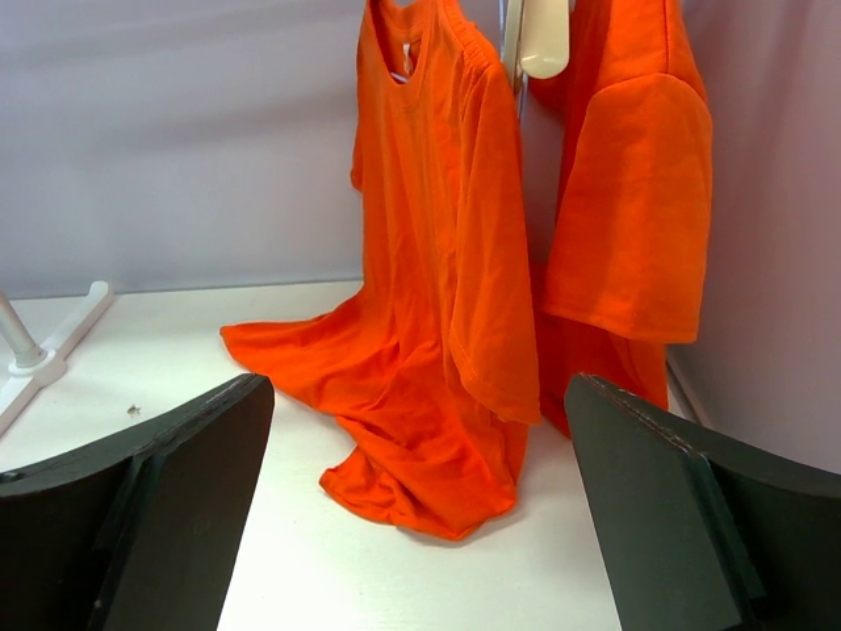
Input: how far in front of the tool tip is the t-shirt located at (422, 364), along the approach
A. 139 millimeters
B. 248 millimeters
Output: B
